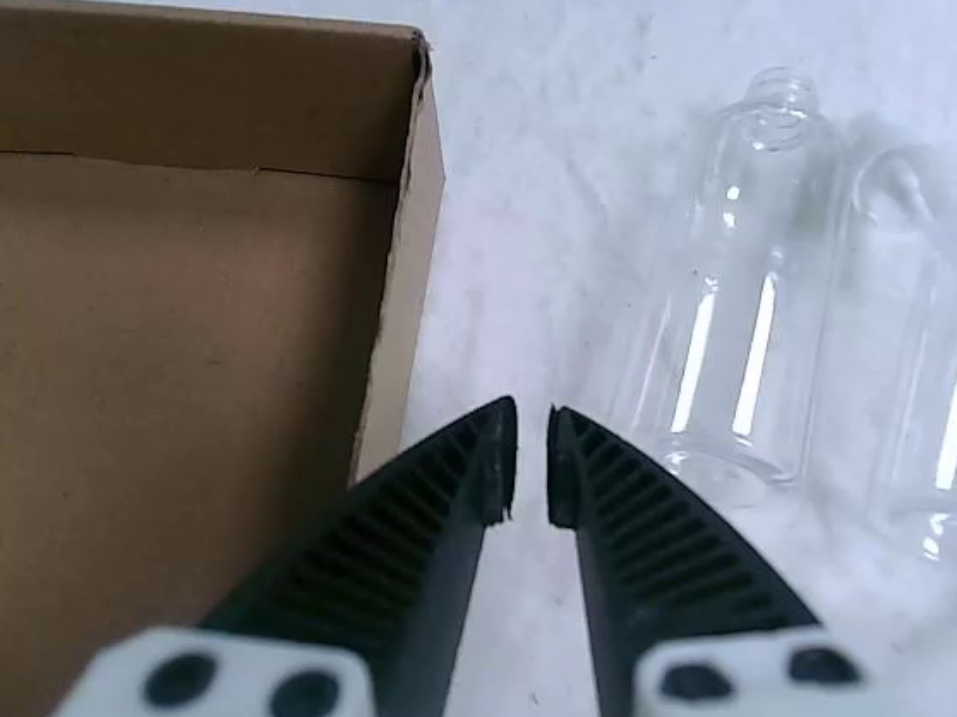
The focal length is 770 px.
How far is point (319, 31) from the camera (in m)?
0.167
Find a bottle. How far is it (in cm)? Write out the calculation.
Pixel: (714, 391)
Opposite edges: (656, 272), (825, 298)
Size in the image = sqrt((825 - 656)**2 + (298 - 272)**2) = 171 px
True size ~ 4.6 cm
Distance = focal length * true size / size in the image = 770 * 4.6 / 171 = 20.7 cm
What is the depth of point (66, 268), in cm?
20.5
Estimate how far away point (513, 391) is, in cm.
19.2
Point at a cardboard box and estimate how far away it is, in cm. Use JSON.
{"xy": [223, 177], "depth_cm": 21.9}
